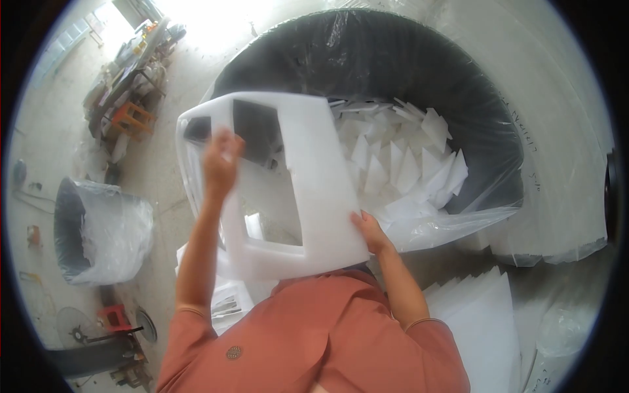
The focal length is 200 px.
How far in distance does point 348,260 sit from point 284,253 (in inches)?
5.81

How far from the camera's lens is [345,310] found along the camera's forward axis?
0.268 metres

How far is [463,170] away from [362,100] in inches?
26.21

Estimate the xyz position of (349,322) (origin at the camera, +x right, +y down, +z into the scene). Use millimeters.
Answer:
(53, 175, 240)

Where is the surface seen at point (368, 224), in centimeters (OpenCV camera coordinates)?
(13.6, 6.3, 47.0)

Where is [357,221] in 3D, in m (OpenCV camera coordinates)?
(0.107, 0.056, 0.467)

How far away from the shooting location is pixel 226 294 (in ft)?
3.042

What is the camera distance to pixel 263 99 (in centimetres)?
52.4

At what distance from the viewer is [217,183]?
1.046 feet

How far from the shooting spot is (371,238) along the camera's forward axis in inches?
18.07

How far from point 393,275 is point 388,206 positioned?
441 millimetres

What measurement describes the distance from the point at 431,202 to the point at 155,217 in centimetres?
221.8

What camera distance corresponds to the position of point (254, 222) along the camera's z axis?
1.302 metres

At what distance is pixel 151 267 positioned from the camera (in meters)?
1.423

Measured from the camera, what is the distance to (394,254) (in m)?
0.441

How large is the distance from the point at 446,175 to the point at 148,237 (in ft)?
7.667

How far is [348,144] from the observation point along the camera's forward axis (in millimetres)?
905
